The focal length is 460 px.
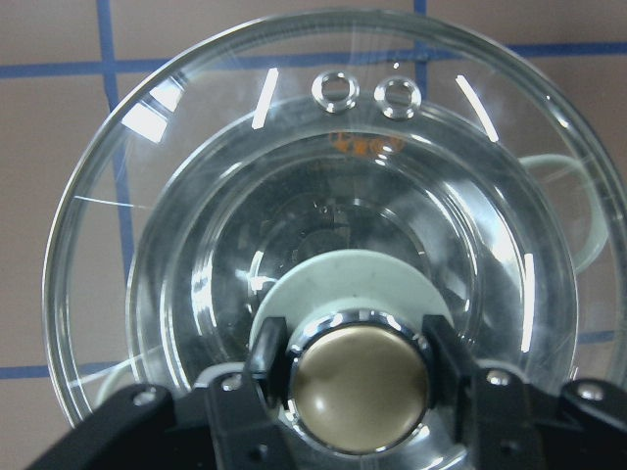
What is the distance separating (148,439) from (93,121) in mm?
318

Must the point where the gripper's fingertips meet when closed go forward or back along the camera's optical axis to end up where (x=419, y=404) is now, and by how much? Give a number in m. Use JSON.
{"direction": "back", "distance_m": 0.033}

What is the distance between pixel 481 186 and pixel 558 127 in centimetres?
3.8

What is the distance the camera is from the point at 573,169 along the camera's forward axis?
0.626ft

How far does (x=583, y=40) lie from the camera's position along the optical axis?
1.181 feet

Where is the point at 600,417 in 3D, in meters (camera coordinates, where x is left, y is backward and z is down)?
(-0.059, -0.097, 0.039)

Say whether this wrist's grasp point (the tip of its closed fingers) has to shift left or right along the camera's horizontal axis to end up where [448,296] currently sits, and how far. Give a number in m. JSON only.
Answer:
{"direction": "right", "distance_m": 0.044}

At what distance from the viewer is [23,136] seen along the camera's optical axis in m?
0.35

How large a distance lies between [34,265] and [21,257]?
13mm

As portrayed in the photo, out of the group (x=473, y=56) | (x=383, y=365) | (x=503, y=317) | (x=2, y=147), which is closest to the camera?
(x=383, y=365)

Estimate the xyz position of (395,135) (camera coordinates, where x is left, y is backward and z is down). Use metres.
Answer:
(-0.030, -0.187, -0.040)

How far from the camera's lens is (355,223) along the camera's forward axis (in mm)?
199

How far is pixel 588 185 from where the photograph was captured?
192 millimetres

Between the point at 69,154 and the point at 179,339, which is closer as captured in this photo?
the point at 179,339

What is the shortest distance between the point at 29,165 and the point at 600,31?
0.46 metres

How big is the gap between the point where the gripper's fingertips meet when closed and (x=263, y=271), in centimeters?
6.1

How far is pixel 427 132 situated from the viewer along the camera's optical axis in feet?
0.61

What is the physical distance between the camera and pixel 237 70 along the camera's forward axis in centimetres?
18.0

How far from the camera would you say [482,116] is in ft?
0.62

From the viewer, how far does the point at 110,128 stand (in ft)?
0.57

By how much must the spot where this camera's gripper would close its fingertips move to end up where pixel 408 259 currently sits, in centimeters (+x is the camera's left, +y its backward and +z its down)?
(-2.6, -4.2, -2.7)

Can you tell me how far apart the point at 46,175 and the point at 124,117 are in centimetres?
22.8

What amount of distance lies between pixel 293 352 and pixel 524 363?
4.94 inches

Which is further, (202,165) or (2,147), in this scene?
(2,147)

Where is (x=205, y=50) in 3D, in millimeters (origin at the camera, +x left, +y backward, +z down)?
(44, -174, -70)

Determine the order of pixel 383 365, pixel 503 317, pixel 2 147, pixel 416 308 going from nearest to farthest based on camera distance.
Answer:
1. pixel 383 365
2. pixel 416 308
3. pixel 503 317
4. pixel 2 147

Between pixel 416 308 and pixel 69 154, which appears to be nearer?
pixel 416 308
